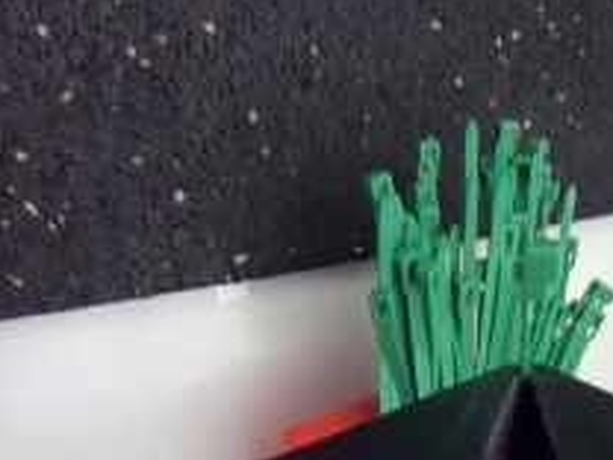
camera range to the surface at (517, 266) ... 24 cm.
camera-to-surface at (499, 39) distance ... 33 cm.
3D distance between the surface at (543, 184) and the surface at (113, 78) ... 18 cm.
camera-to-surface at (587, 319) distance ... 26 cm.
the surface at (543, 184) camera depth ... 24 cm.
depth of the surface at (113, 78) ... 27 cm.
the surface at (284, 63) z distance from camera ... 29 cm.
